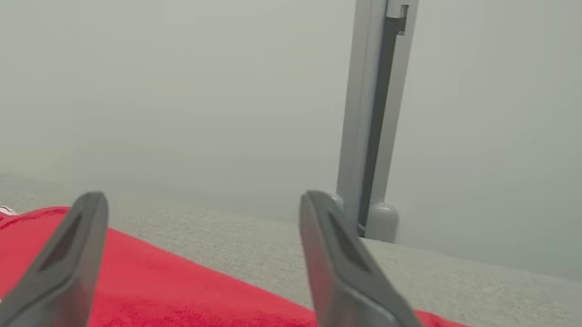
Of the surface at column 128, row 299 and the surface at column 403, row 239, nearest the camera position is the surface at column 128, row 299.
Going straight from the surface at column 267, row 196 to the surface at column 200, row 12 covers 28.6cm.
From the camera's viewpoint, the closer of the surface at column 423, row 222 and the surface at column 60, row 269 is the surface at column 60, row 269.
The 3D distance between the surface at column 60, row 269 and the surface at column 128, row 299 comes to 17.4cm.
